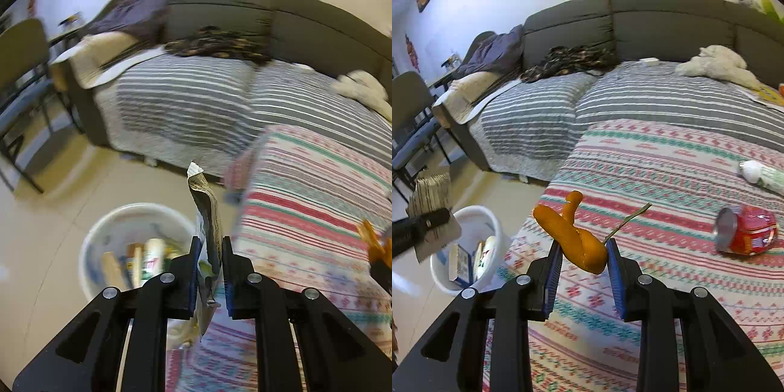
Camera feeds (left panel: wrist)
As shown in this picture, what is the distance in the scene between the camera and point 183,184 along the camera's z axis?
2.280ft

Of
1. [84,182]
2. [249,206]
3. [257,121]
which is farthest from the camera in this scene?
[84,182]

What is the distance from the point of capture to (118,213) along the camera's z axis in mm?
270

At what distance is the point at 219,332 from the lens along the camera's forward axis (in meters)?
0.170

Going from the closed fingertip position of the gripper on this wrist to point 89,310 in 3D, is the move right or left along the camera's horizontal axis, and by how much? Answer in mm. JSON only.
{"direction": "left", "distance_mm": 54}

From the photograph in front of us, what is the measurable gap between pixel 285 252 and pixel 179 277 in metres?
0.188

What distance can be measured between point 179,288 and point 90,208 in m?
0.713

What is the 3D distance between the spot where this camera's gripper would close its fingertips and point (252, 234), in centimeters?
12.7

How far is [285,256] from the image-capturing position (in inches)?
8.36

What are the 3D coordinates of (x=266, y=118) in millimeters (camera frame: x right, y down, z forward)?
(164, -185, 389)

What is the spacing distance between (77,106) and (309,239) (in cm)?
92.9

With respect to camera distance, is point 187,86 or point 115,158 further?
point 115,158

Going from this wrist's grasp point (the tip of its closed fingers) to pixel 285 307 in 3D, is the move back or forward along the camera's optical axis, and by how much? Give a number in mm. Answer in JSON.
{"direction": "back", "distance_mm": 76}

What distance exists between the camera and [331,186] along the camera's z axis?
0.889ft

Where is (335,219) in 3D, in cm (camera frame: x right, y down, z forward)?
(22.4, 3.8, 23.5)

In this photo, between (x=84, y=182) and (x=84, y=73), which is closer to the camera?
(x=84, y=73)

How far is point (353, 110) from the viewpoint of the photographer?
1.127 feet

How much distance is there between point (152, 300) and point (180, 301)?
0.45 inches

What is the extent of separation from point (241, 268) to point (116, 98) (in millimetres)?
634

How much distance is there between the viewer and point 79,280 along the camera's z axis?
19.58 inches

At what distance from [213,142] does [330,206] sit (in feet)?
1.182

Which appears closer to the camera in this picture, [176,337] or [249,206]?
[249,206]

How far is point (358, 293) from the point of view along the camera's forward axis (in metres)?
0.164

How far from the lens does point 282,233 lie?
23.1 centimetres

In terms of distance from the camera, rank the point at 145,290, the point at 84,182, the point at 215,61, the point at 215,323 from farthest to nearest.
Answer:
the point at 84,182, the point at 215,61, the point at 215,323, the point at 145,290

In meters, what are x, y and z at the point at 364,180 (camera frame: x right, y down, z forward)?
(0.357, -0.035, 0.275)

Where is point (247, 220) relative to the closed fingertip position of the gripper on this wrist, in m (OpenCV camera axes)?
(0.061, -0.001, 0.125)
